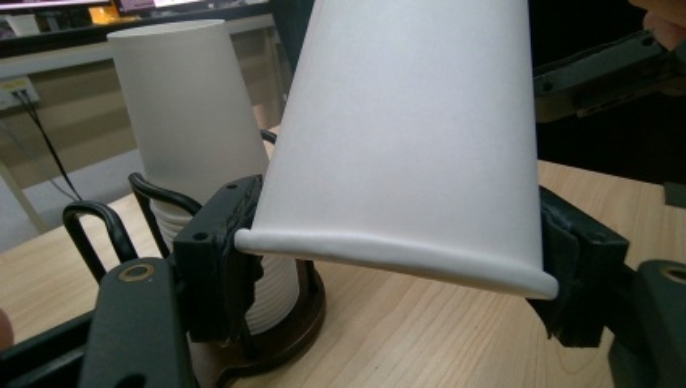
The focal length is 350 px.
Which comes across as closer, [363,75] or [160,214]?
[363,75]

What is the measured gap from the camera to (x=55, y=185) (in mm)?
1244

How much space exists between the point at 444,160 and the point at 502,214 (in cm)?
1.4

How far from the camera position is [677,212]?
328 mm

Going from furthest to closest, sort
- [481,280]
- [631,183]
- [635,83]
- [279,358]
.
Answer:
[631,183] → [279,358] → [635,83] → [481,280]

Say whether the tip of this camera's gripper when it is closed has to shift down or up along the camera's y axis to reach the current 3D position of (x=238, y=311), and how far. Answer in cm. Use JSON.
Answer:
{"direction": "down", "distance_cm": 2.0}

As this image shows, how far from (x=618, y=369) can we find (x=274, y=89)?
191.6 centimetres

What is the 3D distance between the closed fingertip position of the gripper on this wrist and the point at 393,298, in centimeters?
17.2

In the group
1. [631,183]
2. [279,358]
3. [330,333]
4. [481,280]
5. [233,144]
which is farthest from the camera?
[631,183]

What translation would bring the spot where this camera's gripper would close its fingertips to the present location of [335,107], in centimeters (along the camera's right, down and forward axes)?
(-1.1, -2.5, -4.1)

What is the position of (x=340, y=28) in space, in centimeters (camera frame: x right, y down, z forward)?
(-0.1, -3.7, 7.8)

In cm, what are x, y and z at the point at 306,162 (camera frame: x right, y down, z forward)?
(-0.7, -0.6, 7.2)

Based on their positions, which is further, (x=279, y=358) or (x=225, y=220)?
(x=279, y=358)

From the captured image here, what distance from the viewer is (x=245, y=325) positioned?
8.45 inches

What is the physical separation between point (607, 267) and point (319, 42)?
77 millimetres

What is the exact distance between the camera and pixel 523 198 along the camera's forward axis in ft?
0.222

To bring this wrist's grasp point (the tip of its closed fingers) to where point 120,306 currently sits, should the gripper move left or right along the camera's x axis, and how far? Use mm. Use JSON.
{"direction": "left", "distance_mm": 48}

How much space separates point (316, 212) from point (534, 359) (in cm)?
21.8

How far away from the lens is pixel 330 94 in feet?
0.242

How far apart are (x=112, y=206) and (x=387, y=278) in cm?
34.3

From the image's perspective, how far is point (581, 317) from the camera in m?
0.073

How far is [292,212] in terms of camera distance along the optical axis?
0.069 m

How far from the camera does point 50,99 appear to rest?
1.170 meters

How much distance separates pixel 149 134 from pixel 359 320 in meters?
0.180

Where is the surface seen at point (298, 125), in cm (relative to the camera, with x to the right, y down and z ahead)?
(-1.0, -1.5, 7.7)

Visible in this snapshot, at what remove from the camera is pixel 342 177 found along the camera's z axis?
0.067 meters

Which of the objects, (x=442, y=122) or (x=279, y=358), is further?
(x=279, y=358)
